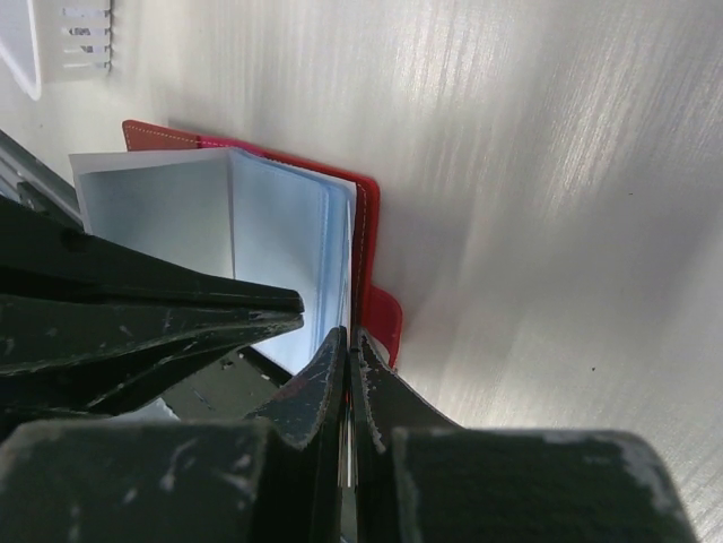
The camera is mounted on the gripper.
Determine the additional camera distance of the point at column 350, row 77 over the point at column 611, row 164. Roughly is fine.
Approximately 4 cm

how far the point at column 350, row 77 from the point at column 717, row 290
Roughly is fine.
Approximately 12 cm

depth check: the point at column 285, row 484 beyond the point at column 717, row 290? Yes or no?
No

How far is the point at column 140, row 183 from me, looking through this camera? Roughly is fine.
Approximately 17 cm

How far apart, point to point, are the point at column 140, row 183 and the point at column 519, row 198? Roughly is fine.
Approximately 14 cm

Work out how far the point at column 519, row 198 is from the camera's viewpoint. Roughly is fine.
Approximately 12 cm

